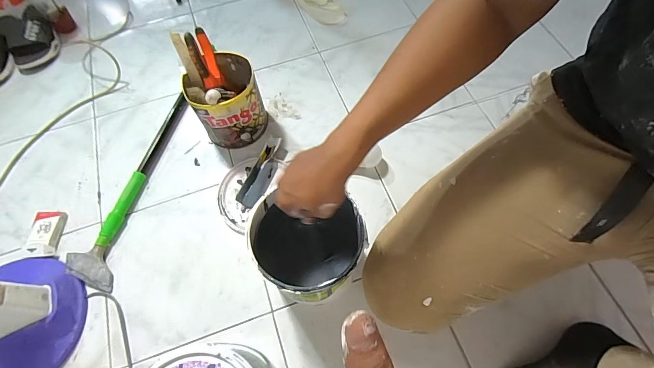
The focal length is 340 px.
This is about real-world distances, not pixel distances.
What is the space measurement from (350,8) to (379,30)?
13.1 cm

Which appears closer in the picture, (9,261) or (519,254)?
(519,254)

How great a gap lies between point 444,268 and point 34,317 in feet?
2.34

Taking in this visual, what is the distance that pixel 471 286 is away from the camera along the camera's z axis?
0.47 m

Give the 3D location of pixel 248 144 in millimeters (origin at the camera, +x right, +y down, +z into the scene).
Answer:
(-189, -94, 825)

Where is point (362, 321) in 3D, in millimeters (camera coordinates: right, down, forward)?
(18, 68, 170)

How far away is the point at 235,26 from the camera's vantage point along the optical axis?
3.412 feet

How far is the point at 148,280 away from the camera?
2.312 ft

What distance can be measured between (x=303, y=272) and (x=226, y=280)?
167 millimetres

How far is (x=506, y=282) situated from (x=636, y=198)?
17.6 centimetres

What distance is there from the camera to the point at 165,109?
89.4cm

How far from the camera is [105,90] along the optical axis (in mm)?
956

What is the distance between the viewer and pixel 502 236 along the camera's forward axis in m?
0.44

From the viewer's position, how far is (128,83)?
96.2cm

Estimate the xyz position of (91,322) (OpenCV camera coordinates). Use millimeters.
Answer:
(-467, 276, 680)

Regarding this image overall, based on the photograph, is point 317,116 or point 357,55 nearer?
point 317,116

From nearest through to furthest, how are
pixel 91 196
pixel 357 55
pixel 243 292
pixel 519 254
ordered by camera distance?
1. pixel 519 254
2. pixel 243 292
3. pixel 91 196
4. pixel 357 55

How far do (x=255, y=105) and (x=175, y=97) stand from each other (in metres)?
0.29

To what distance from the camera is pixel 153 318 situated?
2.212 ft

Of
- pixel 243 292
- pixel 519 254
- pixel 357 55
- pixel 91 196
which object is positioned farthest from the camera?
pixel 357 55

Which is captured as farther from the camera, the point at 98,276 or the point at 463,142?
the point at 463,142

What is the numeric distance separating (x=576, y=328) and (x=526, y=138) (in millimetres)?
382

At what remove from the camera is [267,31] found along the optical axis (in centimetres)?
102.6
